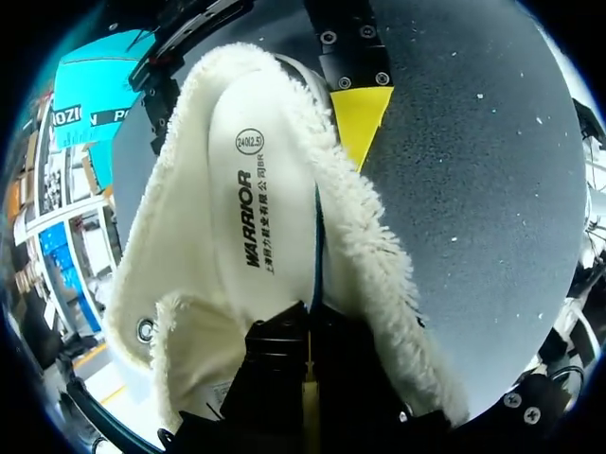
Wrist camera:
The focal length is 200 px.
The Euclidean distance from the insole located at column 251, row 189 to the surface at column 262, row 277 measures forty-three millimetres.
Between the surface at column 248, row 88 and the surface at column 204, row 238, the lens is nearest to the surface at column 248, row 88.
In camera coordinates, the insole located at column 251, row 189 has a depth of eighty-two millimetres.
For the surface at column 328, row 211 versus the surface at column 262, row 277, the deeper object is the surface at column 262, row 277.
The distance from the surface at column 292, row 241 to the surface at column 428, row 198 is sixty-four millimetres.
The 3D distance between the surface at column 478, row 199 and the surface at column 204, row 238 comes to one hundred thirty-five millimetres.
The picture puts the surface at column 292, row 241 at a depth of eighty-five millimetres.
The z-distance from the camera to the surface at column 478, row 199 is sixty-seven millimetres.
